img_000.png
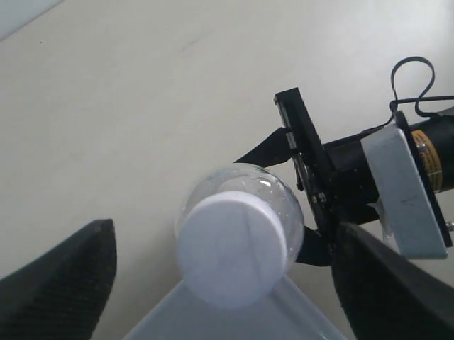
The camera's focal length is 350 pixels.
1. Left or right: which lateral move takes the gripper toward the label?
right
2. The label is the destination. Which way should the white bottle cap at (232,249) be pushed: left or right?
right
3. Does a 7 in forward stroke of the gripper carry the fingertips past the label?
Yes.
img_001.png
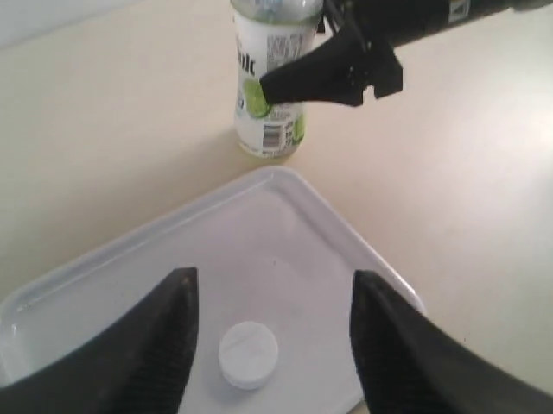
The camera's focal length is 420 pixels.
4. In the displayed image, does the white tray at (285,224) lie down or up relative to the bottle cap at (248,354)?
up
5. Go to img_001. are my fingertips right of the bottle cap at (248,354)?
Yes.
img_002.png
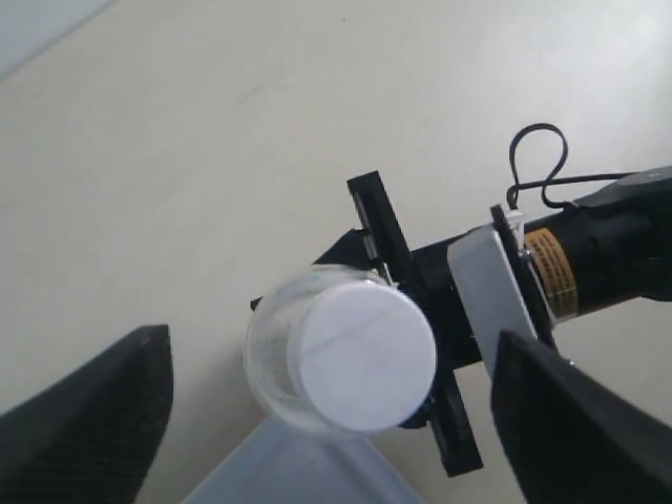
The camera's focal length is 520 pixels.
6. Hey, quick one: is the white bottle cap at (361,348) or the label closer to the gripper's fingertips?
white bottle cap
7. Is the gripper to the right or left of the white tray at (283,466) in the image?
right
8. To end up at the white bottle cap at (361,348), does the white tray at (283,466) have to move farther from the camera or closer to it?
closer
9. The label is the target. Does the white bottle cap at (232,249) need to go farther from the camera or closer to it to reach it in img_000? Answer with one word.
farther
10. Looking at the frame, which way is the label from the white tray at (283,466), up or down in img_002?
up
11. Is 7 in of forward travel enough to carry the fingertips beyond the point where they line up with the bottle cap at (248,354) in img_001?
Yes.
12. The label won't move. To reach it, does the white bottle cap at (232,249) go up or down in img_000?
up
